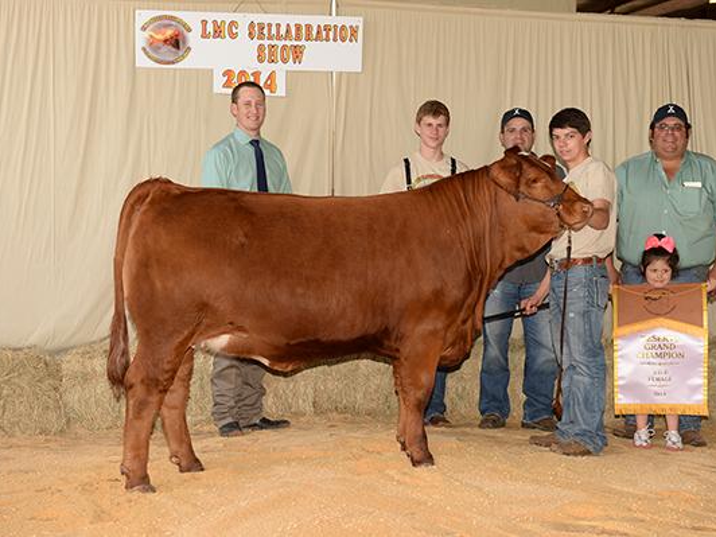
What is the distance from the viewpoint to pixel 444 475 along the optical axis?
14.8ft

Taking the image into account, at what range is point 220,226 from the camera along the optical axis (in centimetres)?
437

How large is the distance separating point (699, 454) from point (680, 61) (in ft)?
10.3

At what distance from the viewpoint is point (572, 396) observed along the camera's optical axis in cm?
512

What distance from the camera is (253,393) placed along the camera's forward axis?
18.9 feet

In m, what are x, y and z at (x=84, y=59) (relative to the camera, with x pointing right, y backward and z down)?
(-1.78, -6.37, -1.36)

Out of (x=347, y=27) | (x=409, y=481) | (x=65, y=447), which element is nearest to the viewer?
(x=409, y=481)

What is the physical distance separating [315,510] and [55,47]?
3.85 meters

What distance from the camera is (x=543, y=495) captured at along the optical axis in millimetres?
4211

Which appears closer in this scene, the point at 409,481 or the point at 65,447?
the point at 409,481

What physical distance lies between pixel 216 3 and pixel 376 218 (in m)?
2.47

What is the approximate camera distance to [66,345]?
21.3 ft

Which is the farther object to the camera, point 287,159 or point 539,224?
point 287,159

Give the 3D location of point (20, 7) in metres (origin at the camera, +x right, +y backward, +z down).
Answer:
(-2.15, -6.24, -1.66)

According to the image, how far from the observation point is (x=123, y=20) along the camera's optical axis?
6.37 m

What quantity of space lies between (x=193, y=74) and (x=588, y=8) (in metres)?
8.30

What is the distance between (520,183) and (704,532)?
190 centimetres

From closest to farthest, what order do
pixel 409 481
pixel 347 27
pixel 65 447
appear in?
pixel 409 481
pixel 65 447
pixel 347 27

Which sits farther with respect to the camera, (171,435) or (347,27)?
(347,27)

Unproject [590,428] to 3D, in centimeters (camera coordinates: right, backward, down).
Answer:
(122, -510, 84)

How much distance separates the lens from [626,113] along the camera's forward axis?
6999mm

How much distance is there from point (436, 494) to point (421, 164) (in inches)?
89.0

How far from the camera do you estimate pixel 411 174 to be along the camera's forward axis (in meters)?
5.77
